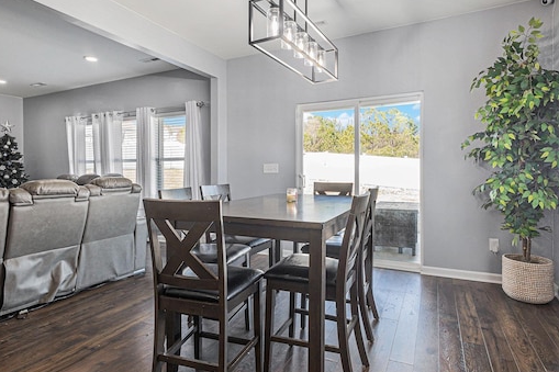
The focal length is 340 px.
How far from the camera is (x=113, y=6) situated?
125 inches

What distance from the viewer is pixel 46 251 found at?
277 cm

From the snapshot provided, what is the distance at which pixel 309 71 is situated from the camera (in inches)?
183

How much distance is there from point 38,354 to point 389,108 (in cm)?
389

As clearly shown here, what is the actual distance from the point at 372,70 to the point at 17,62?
16.4 feet

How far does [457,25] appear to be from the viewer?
359 centimetres

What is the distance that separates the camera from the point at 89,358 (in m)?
2.07

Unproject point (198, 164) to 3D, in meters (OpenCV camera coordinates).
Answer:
(-1.20, -0.33, 5.01)

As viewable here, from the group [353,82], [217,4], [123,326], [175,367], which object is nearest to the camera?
[175,367]

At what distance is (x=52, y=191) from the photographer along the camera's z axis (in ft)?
8.67

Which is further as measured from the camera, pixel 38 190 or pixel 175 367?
pixel 38 190

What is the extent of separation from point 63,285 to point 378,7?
393cm

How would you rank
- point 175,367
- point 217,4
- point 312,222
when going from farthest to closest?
1. point 217,4
2. point 175,367
3. point 312,222

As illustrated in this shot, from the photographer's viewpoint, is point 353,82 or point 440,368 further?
point 353,82

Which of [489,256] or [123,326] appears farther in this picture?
[489,256]

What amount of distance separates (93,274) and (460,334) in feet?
10.2

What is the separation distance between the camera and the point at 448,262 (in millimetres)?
3731

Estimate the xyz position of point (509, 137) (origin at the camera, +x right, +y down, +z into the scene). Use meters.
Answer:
(1.88, -0.40, 2.87)

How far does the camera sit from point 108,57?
4.66 meters

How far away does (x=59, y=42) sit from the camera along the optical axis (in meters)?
4.12

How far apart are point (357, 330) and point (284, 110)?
123 inches

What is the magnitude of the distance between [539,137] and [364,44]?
6.76 ft

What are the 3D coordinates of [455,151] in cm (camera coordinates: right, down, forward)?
(183, -36, 364)
